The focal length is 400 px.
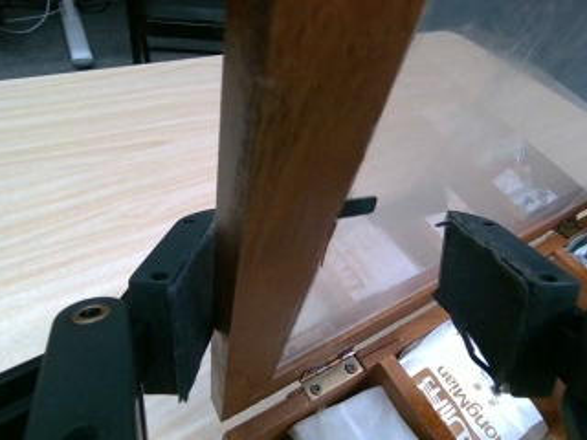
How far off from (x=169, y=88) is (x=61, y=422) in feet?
1.100

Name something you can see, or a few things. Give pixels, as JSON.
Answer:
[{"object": "post", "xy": [287, 158]}]

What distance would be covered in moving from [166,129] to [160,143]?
0.019 metres

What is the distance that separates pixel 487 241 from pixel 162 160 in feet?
0.802

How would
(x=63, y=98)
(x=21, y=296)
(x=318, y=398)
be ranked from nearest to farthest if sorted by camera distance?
1. (x=318, y=398)
2. (x=21, y=296)
3. (x=63, y=98)

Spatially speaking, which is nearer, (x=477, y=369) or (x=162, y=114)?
(x=477, y=369)

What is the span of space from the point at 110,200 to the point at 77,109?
104 mm

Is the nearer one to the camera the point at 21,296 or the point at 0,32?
the point at 21,296

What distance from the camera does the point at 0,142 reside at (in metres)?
0.267

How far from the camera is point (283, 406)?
0.137 metres

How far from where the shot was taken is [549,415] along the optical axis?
0.161m

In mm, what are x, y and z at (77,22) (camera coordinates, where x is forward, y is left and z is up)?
(1464, 790, 723)

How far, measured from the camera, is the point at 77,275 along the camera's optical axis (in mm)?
211

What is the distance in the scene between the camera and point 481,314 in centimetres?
7.6

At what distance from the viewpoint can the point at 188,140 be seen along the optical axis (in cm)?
30.1

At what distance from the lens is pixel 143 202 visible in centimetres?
25.2

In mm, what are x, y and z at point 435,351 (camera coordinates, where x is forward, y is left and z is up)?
(175, -63, -58)

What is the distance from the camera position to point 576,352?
0.205ft
